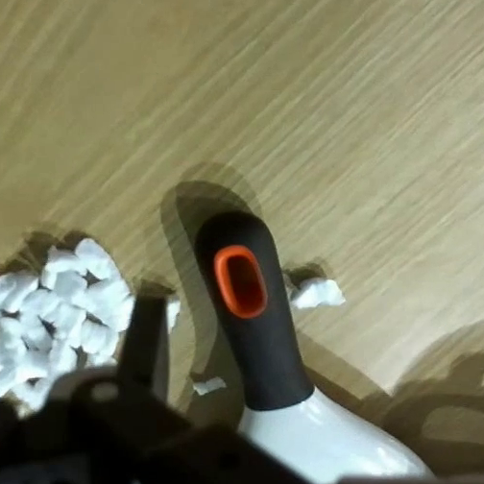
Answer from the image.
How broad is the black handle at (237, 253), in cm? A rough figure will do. 3 cm
